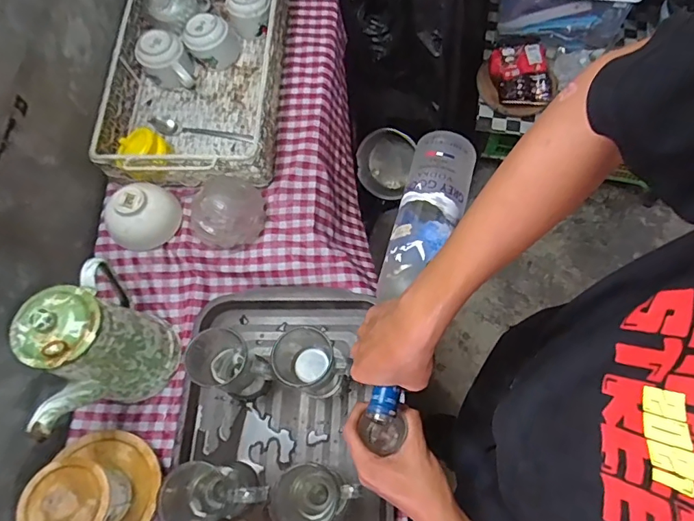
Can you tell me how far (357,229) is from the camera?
0.894 meters

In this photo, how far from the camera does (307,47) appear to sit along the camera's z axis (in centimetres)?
94.0

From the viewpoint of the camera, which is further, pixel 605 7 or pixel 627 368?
pixel 605 7

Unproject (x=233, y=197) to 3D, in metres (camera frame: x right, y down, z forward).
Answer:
(-0.164, -0.094, 0.757)

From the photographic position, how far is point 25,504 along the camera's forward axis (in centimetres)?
62.1

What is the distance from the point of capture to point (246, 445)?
0.729m

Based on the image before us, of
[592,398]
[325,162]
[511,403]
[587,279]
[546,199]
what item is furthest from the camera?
[587,279]

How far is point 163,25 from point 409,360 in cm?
81.8

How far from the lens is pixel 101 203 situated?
0.851 meters

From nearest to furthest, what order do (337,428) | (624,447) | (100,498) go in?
(624,447), (100,498), (337,428)

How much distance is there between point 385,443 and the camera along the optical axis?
1.678ft

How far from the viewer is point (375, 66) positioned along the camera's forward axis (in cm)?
119.4

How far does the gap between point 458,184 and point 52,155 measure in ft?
1.930

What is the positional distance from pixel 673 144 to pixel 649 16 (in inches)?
59.88

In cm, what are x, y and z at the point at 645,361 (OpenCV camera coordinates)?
(17.9, 6.1, 26.8)

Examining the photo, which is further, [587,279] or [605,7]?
[587,279]

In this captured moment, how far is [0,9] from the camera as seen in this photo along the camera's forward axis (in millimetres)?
670

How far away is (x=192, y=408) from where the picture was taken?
29.32 inches

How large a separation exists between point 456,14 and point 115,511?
1116 millimetres

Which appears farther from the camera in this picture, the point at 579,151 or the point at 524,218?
the point at 524,218

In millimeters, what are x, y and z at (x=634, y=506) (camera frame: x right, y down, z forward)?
(168, 144, 260)

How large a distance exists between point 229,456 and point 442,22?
96.3 centimetres

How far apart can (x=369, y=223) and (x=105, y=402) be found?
1014 millimetres
